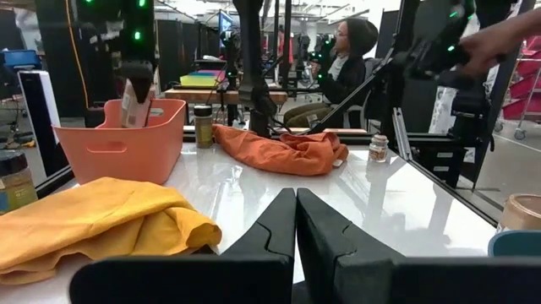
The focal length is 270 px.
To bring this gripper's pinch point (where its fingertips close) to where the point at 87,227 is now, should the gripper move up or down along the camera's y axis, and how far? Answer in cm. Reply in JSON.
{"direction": "down", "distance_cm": 6.6}

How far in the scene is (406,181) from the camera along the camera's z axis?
567 millimetres

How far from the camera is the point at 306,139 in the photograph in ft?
2.046

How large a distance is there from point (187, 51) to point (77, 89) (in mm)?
1748

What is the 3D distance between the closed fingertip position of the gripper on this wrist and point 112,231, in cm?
31.9

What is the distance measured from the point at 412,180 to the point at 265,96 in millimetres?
400

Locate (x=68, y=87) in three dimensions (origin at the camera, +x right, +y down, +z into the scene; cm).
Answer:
(-300.8, -99.8, 400.3)

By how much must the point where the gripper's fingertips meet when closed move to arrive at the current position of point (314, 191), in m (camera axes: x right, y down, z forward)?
(0.067, 0.049, 0.401)

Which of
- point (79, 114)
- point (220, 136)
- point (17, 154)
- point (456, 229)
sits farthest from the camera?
point (79, 114)

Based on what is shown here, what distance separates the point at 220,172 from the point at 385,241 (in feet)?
1.124

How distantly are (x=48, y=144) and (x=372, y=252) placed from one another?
2773mm

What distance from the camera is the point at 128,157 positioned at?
1.483ft

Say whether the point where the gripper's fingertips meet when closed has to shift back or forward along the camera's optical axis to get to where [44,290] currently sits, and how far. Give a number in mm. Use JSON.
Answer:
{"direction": "forward", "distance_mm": 174}

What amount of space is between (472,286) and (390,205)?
47.7 centimetres

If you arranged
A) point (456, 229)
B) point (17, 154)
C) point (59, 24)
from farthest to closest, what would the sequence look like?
point (59, 24)
point (456, 229)
point (17, 154)

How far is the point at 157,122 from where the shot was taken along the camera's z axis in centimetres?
68.6

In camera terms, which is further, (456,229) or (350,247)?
(456,229)

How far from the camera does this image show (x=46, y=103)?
2.050 m

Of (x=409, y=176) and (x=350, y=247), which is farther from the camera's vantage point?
(x=409, y=176)

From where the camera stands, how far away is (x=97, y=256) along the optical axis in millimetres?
326

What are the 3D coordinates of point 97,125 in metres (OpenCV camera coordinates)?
(-2.233, -0.377, 3.471)

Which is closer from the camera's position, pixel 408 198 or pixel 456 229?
pixel 456 229

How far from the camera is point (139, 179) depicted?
476 mm

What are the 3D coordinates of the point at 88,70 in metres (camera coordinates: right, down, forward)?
(-2.670, -1.225, 3.931)

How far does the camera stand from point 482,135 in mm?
801

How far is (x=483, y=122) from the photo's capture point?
786 mm

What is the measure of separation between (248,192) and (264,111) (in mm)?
289
